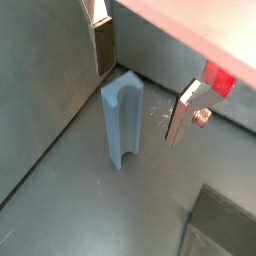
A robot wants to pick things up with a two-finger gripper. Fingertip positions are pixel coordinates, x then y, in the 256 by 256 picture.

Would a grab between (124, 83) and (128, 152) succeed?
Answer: Yes

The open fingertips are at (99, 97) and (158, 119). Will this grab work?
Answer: Yes

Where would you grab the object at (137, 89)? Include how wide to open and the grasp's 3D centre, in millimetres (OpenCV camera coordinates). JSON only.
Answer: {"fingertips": [[89, 138], [152, 95]], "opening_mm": 84, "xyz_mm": [-2, -12, 179]}

